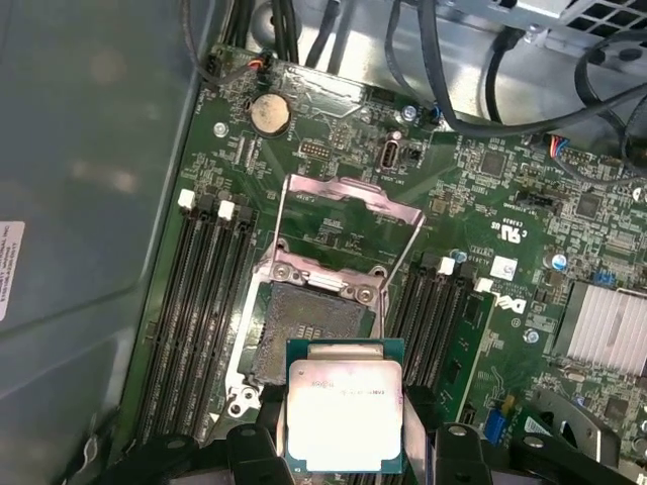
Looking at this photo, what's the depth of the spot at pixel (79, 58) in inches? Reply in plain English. From the look of it, the spot at pixel (79, 58) is 4.7 in from the camera.
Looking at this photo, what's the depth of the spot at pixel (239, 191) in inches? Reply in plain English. From the look of it, the spot at pixel (239, 191) is 8.6 in from the camera.
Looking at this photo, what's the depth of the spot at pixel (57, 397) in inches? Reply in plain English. From the look of it, the spot at pixel (57, 397) is 6.5 in from the camera.
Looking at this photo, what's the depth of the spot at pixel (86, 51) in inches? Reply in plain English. From the look of it, the spot at pixel (86, 51) is 4.8 in from the camera.
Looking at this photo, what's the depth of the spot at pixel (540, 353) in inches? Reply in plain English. From the look of it, the spot at pixel (540, 353) is 8.9 in from the camera.
